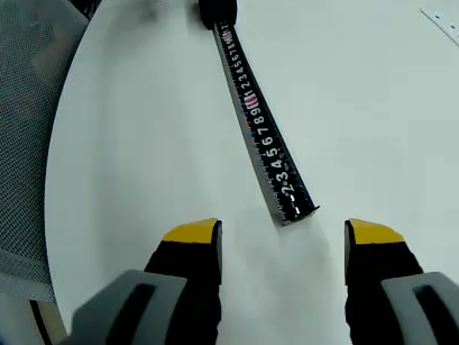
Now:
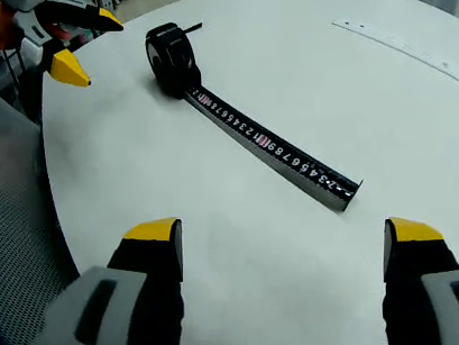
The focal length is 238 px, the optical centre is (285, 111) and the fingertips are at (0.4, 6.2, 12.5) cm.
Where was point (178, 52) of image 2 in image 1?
out of view
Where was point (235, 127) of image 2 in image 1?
[235, 75]
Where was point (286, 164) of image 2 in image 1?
[255, 139]
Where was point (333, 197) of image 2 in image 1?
[278, 206]
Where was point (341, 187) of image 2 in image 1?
[295, 198]
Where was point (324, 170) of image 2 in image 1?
[290, 167]
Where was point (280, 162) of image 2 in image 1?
[250, 133]
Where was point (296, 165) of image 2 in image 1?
[265, 145]
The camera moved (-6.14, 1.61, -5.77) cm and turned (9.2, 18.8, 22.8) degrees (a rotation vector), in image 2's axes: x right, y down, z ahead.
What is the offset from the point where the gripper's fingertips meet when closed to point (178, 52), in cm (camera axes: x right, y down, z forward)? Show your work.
Match in image 1: out of view, so can't triangulate
Depth ≈ 26.1 cm
Right of the camera ≈ -12.9 cm
Down from the camera ≈ -7.1 cm
Offset = (right, down, depth) - fingertips = (-12.9, -7.1, 26.1) - (0.4, 6.2, 12.5) = (-13.3, -13.3, 13.6) cm
Between the fingers? no
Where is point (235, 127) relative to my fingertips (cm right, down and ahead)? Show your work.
Match in image 1: (235, 75)
Lens distortion: small
Without the rotation = (235, 75) rotated by (-9.2, -18.8, -22.8) degrees = (142, 153)
Shift in x = 142 - 235 = -93 px
Pixels from centre = 142 - 285 = -143 px
Depth = (focal length · move right - pixels from centre · move ahead) / shift = (238 · (-6.14) - (-143) · (-5.77)) / (-93) = (-1461.32 - 825.11) / (-93) = -2286.43 / (-93) = 24.6 cm
Right of the camera ≈ -5.3 cm
Down from the camera ≈ 1.7 cm
Offset = (right, down, depth) - fingertips = (-5.3, 1.7, 24.6) - (0.4, 6.2, 12.5) = (-5.7, -4.5, 12.1) cm
Between the fingers? no
